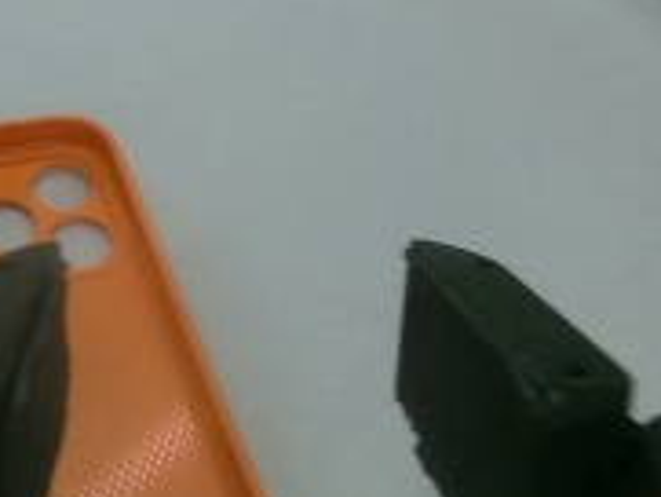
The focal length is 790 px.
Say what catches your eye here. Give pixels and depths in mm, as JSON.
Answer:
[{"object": "orange phone case", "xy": [133, 396], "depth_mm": 173}]

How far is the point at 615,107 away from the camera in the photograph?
30.8cm

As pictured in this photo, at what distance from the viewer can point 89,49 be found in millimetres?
246

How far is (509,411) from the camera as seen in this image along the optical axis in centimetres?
7.9

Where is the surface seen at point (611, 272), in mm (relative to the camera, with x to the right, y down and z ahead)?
(79, 7, 251)

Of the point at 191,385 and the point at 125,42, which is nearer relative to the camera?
the point at 191,385

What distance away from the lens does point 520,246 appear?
0.246 meters

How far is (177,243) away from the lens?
0.207m

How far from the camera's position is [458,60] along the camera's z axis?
30.0cm

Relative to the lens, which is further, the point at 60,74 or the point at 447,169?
the point at 447,169

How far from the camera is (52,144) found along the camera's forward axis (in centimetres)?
20.7

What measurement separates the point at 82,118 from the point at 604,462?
0.545 ft

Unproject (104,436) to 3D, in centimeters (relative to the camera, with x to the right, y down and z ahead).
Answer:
(-4.9, 4.1, 16.5)

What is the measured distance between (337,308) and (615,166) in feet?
0.407

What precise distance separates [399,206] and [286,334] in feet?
0.204

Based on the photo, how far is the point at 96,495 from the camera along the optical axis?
15.7 centimetres

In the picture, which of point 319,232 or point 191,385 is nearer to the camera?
point 191,385

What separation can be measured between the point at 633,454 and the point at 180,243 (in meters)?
0.148
